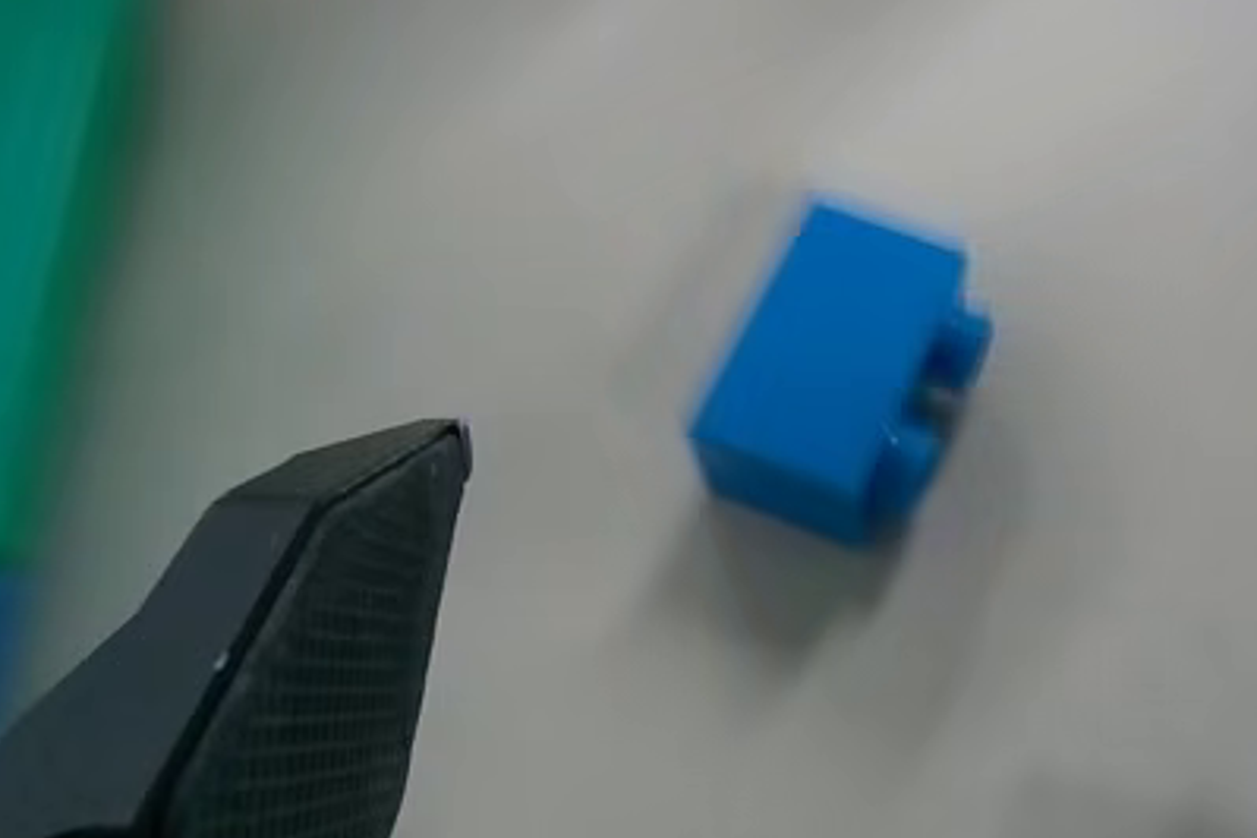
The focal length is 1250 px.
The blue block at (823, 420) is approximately 3 cm in width.
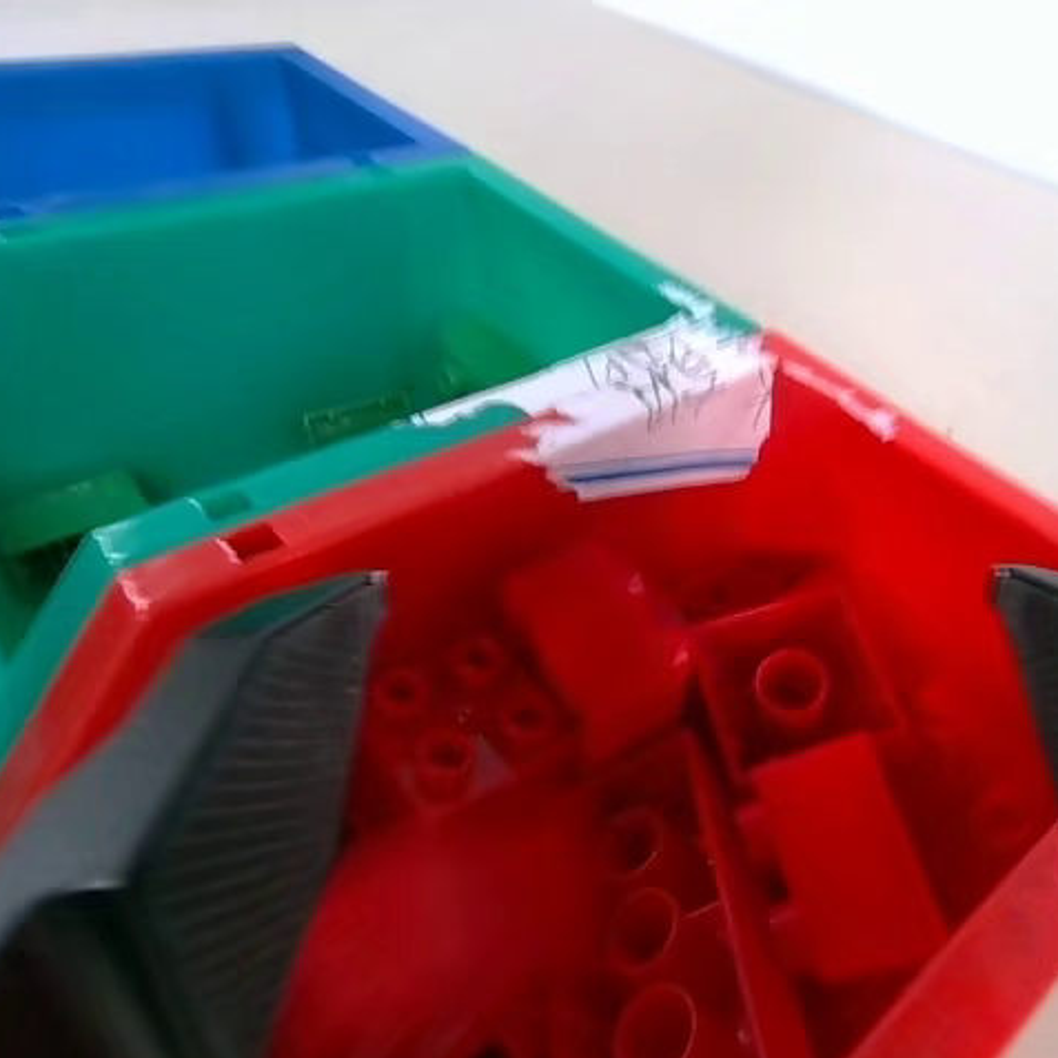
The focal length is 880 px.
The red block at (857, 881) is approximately 2 cm in width.
